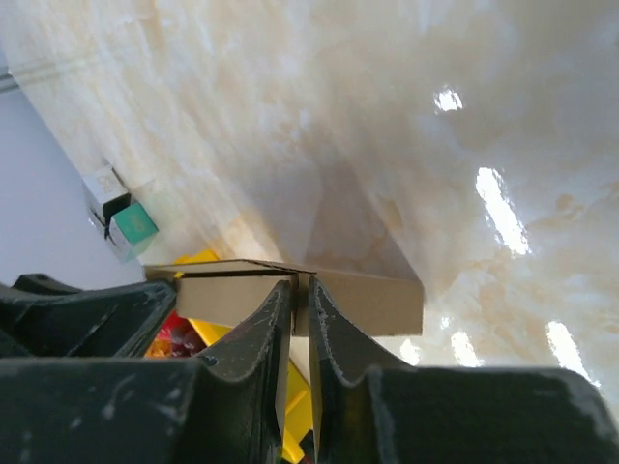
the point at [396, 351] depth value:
25.4 centimeters.
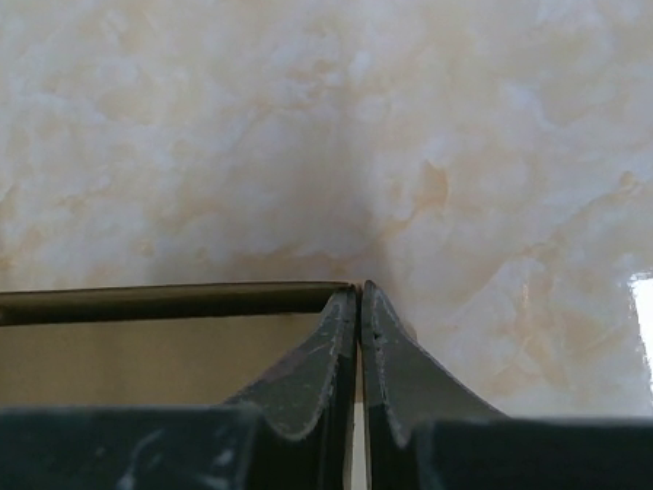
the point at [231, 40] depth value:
27.2 centimeters.
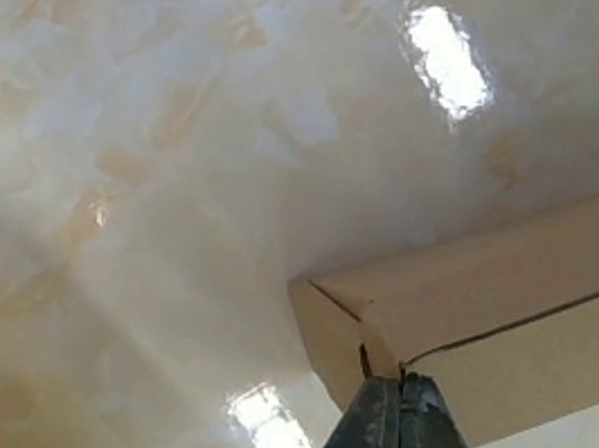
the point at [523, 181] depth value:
24.5 centimeters.
